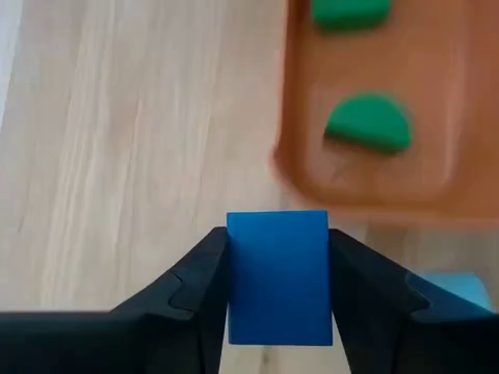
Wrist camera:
If the blue block at (279, 239) is ranked as more distant from the camera than the green block at (369, 123), is that ranking wrong or correct?
wrong
If the green block at (369, 123) stays put and the blue block at (279, 239) is nudged sideways toward it, is the blue block at (279, 239) nudged right or left?
right
Hand placement for shoving the green block at (369, 123) away from the gripper: right or left side of it, from the camera's view?
left
Which of the blue block at (279, 239) or the green block at (369, 123) could a straight wire from the camera reach only using the longer length?
the green block
